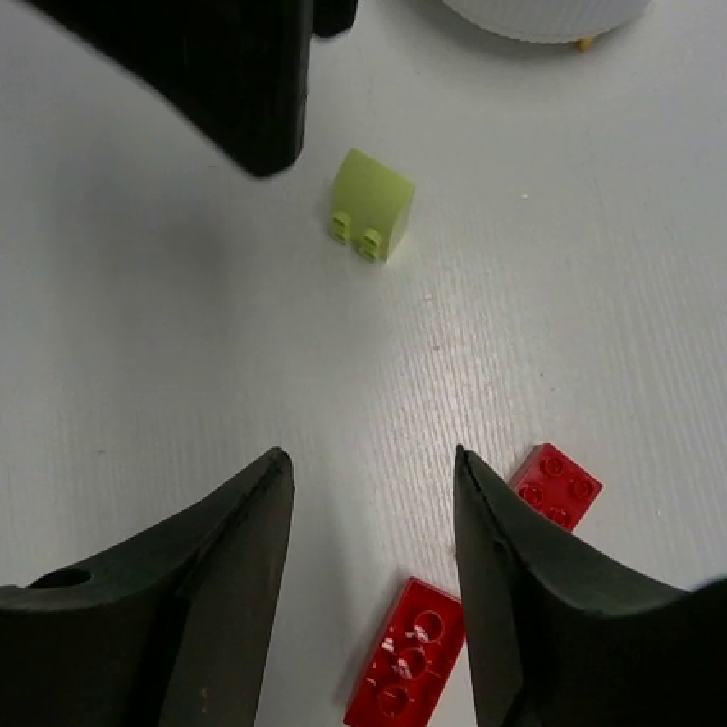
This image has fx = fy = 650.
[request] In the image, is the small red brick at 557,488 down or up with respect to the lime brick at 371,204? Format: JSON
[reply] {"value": "down"}
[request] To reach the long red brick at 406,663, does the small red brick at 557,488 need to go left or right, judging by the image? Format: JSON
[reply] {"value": "left"}
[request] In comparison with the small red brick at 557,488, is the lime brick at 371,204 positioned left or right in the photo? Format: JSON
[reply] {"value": "left"}
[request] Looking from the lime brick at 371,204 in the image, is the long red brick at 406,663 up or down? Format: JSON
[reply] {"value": "down"}
